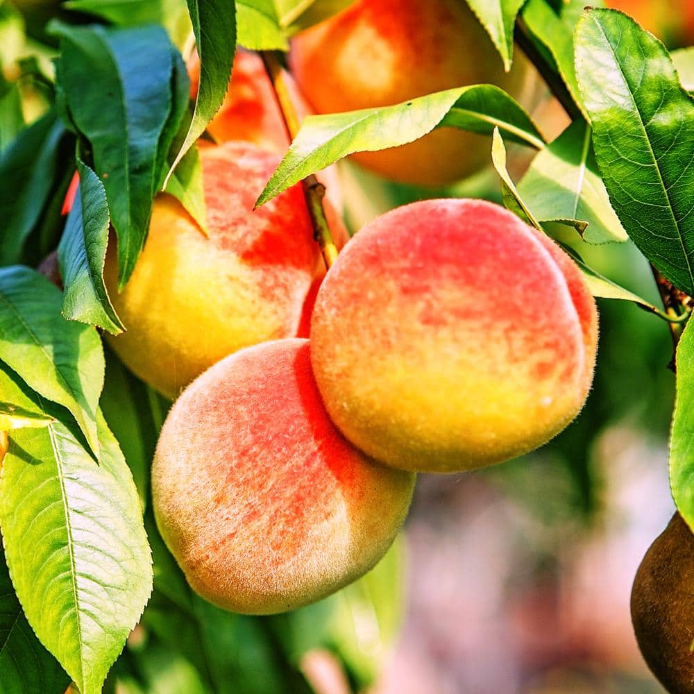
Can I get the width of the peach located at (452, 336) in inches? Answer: 2.7
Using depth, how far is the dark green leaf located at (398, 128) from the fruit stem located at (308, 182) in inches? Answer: 1.6
